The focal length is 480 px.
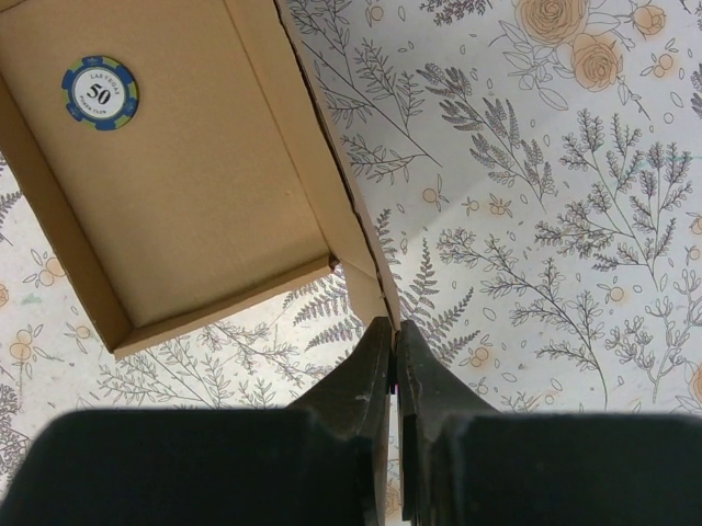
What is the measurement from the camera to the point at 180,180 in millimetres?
289

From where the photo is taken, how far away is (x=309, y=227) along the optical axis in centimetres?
29.0

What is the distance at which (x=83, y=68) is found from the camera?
28.0 centimetres

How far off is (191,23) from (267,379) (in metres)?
0.215

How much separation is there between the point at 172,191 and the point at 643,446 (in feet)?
0.963

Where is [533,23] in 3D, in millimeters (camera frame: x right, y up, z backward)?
(106, 138, -265)

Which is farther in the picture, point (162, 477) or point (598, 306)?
point (598, 306)

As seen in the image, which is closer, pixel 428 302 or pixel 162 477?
pixel 162 477

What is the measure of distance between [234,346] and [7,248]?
0.486ft

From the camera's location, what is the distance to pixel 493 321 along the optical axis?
294 millimetres

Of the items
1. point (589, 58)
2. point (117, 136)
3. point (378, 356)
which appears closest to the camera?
point (378, 356)

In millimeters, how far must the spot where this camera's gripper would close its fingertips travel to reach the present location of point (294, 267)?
155

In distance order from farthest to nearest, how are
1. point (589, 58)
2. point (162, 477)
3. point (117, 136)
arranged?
point (117, 136) → point (589, 58) → point (162, 477)

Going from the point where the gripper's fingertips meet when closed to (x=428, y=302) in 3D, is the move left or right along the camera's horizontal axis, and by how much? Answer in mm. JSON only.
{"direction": "right", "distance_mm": 35}

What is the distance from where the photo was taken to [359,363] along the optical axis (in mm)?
101

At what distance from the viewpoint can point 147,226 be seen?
29.4 centimetres

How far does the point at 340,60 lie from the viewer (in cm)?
27.6

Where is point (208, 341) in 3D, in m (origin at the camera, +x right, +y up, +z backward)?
(-0.089, -0.050, -0.309)

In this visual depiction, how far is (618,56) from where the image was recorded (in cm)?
26.4

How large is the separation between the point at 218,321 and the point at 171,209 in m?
0.074

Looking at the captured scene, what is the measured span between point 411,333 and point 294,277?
17.1cm

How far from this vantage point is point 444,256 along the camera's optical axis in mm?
290

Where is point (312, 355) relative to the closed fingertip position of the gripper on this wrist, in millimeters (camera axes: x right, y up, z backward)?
(-38, -39, -157)

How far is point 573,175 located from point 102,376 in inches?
12.65

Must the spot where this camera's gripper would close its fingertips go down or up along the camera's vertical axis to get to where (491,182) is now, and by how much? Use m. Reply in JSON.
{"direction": "up", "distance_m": 0.069}

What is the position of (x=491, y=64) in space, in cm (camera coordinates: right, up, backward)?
(8.2, 11.6, -27.0)
